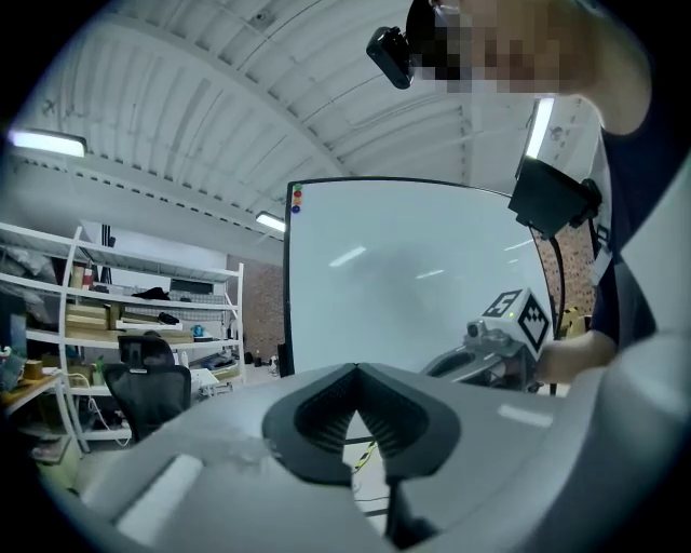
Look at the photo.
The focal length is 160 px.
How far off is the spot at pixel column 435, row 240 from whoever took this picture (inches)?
20in
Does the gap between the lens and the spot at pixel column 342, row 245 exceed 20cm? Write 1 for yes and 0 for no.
1
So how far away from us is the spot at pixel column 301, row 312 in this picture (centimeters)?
45cm
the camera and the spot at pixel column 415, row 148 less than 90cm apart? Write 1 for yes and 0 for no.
0
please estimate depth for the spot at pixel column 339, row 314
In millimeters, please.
449mm
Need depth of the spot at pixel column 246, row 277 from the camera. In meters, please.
4.70m
